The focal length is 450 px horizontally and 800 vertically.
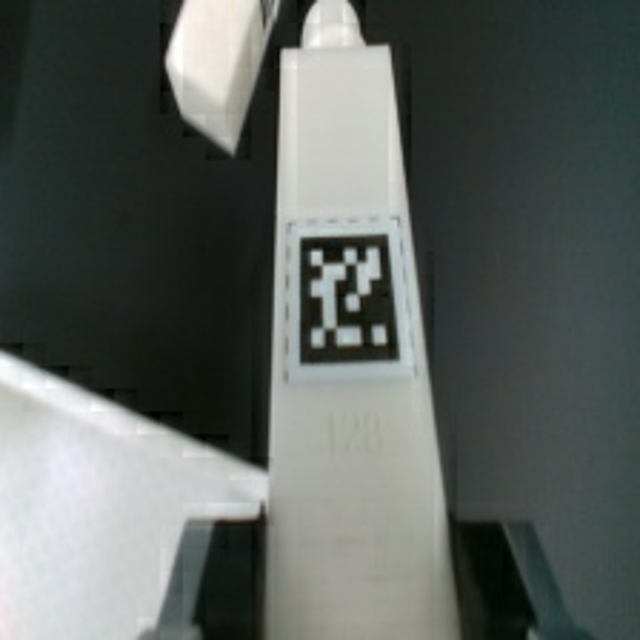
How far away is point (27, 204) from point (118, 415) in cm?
7.9

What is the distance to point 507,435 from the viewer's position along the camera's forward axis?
0.735 ft

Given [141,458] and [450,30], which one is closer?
[141,458]

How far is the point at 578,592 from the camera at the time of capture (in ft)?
0.71

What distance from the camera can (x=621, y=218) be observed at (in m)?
0.24

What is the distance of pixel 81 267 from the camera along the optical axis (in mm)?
224

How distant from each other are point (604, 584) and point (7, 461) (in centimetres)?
28.4

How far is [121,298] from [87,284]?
0.68 inches

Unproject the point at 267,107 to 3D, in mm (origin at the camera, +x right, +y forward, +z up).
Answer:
(-30, 239, 62)

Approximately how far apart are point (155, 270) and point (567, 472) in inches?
8.32

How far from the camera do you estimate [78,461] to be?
0.693 ft

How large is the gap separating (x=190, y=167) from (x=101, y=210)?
4.5 centimetres

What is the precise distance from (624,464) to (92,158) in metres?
0.28

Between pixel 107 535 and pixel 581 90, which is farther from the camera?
pixel 581 90

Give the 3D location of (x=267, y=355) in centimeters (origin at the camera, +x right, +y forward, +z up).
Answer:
(-2.8, 22.3, -1.1)

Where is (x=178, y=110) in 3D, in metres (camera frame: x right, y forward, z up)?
(-0.076, 0.236, 0.060)

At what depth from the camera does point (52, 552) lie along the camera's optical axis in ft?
0.68

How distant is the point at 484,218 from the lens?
0.24 meters

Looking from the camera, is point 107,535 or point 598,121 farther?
point 598,121

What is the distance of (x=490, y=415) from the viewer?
0.737 ft

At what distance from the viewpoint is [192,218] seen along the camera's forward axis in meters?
0.23
